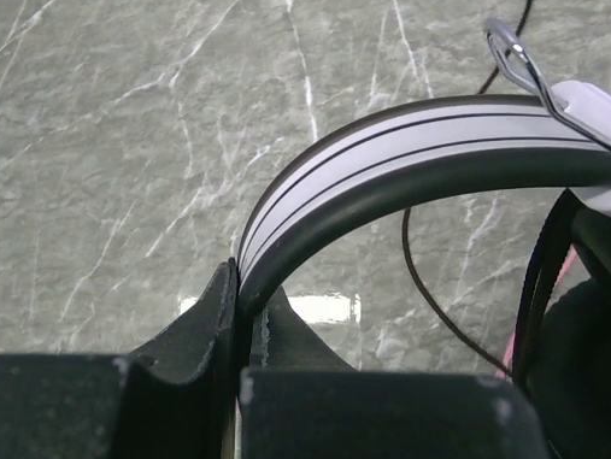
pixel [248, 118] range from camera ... 18 inches
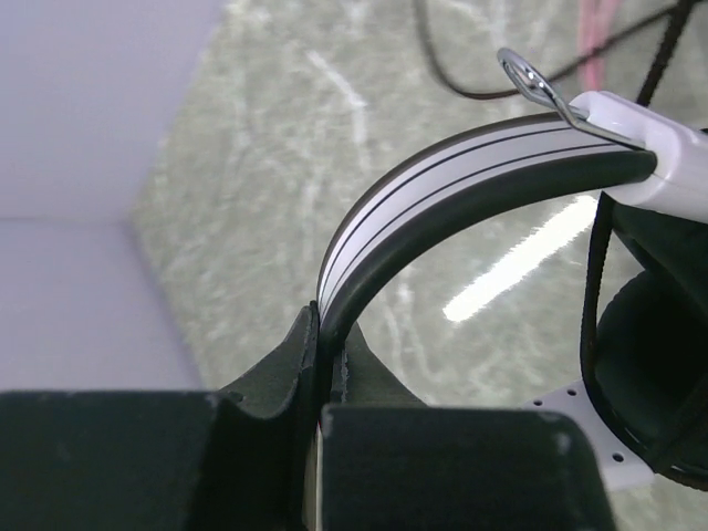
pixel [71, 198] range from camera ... 27 inches
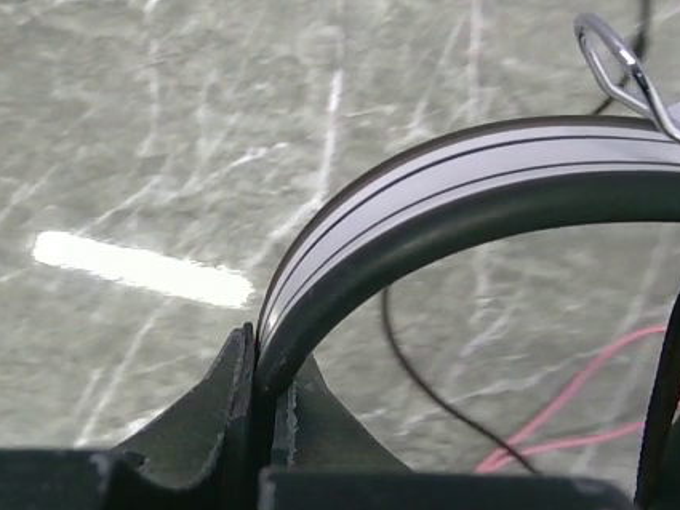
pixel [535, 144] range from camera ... 4 inches
